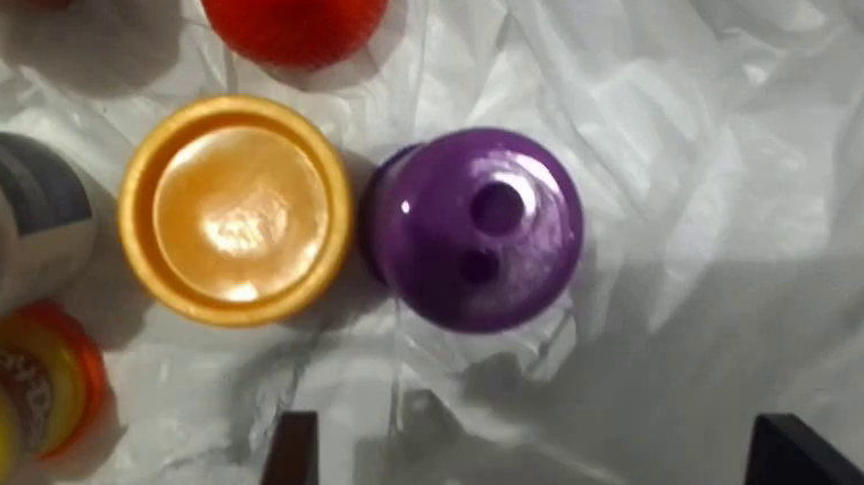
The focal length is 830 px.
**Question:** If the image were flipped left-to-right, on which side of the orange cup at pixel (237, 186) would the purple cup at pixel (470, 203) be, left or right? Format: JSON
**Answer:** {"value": "left"}

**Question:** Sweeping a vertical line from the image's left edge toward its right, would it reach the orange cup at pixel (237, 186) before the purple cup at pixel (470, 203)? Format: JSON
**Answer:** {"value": "yes"}

